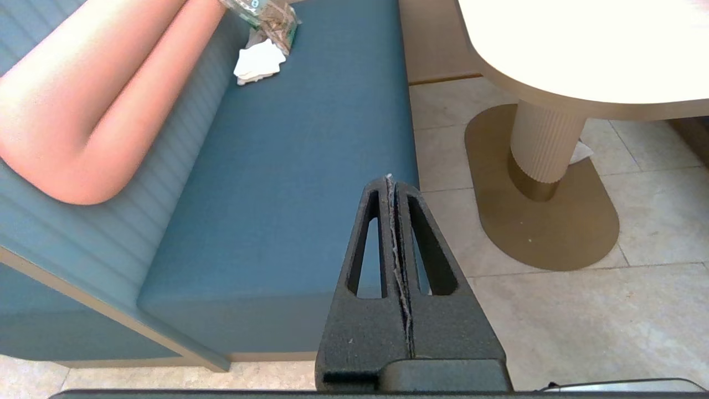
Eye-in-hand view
How far is the point at column 173, row 216 located from the bench seat seen at column 288, row 183 in centimetres? Just the number.
25.2
how far away is the point at column 590, row 174 from the point at column 644, row 261
I need it in centimetres. Just the number.
30.7
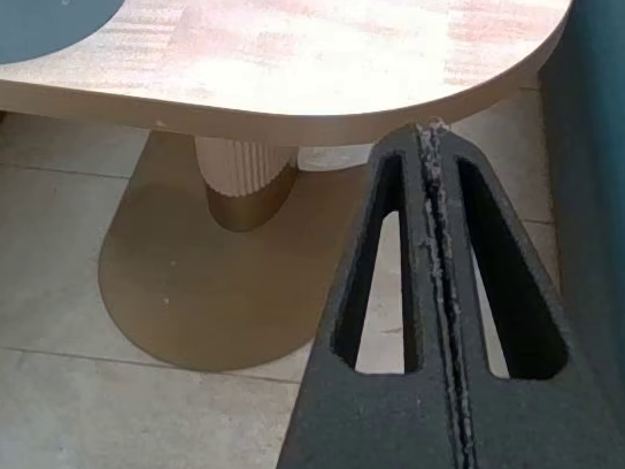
How far is the point at column 198, row 286 located from the point at column 77, row 451 in centimetres? Just the number.
27.5
how far away is the point at column 144, row 384 from the point at column 533, row 125
I need it in centimetres. Just the number.
78.9
